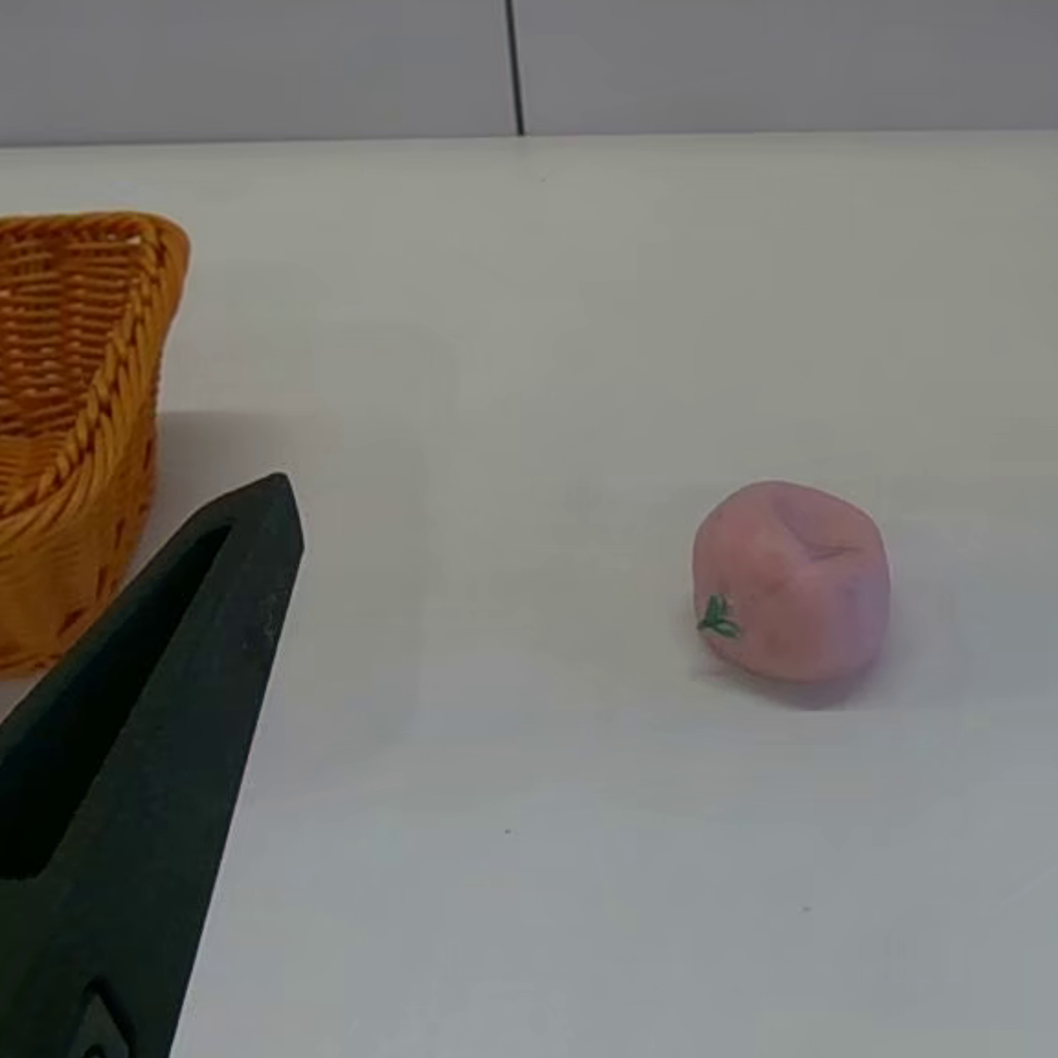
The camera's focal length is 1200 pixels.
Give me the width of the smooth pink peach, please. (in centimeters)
5.9 cm
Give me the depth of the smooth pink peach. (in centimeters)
35.9 cm
